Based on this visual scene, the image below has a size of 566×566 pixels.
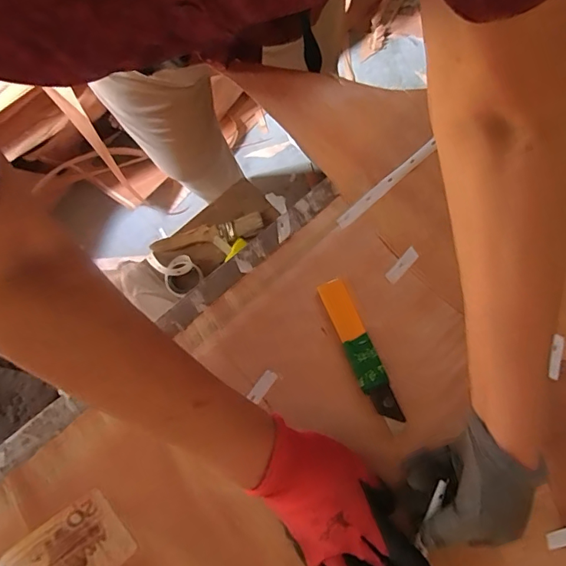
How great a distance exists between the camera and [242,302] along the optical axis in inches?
18.54

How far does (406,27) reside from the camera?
4.403 feet

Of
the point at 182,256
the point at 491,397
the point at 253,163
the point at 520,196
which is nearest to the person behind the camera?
the point at 520,196

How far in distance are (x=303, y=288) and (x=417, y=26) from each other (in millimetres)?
1250

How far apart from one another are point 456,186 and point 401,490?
0.286 m

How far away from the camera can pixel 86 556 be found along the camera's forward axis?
0.409m

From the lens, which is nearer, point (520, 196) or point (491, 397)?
point (520, 196)

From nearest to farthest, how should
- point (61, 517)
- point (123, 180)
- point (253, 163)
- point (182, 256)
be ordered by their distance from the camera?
point (61, 517), point (182, 256), point (123, 180), point (253, 163)

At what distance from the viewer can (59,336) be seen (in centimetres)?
31.0

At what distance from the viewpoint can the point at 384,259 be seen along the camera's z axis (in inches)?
18.40

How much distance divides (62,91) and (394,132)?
851 millimetres

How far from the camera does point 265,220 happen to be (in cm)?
68.3

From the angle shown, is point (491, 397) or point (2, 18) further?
point (491, 397)

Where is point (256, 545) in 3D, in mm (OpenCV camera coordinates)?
(-23, 244, 424)

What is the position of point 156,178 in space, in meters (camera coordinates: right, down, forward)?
(-0.361, -0.302, 1.313)

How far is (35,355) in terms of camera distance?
1.018ft

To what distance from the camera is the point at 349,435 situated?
1.421 ft

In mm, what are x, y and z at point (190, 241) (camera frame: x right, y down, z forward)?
(-139, -65, 695)

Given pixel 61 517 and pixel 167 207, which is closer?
pixel 61 517

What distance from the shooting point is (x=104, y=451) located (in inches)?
17.50

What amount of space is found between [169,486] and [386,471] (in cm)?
20.5

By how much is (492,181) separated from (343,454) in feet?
0.814

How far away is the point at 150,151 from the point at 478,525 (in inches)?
27.39
